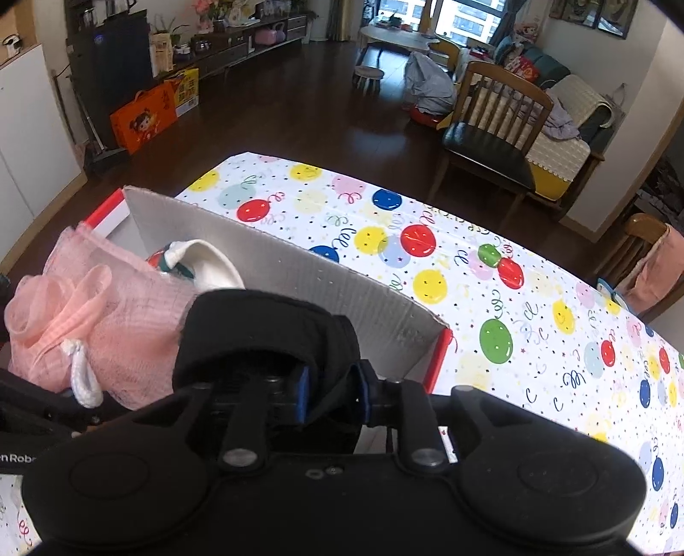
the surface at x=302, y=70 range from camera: 2.51 meters
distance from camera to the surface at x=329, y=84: 2.35 meters
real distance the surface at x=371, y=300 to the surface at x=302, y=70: 3.17 meters
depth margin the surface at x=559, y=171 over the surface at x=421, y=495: 1.26 meters
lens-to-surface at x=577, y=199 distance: 1.46 meters
